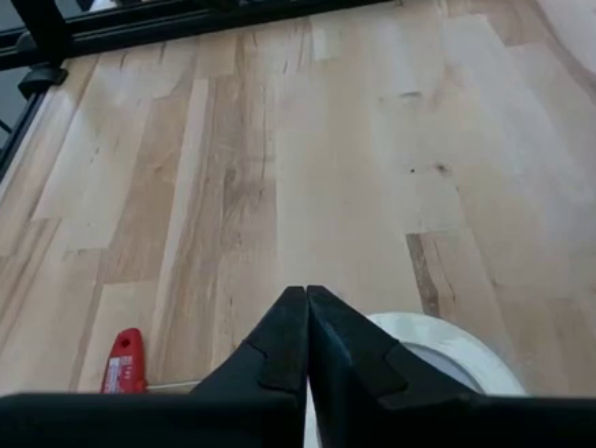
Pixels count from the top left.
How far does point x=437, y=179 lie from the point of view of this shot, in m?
0.340 m.

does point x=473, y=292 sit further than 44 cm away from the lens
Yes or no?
No.

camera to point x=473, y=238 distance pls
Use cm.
30.4 cm.

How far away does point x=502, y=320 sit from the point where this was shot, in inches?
10.5 in.

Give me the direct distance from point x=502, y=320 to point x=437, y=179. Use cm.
11.6 cm.

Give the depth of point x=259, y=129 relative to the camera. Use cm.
40.2 cm.

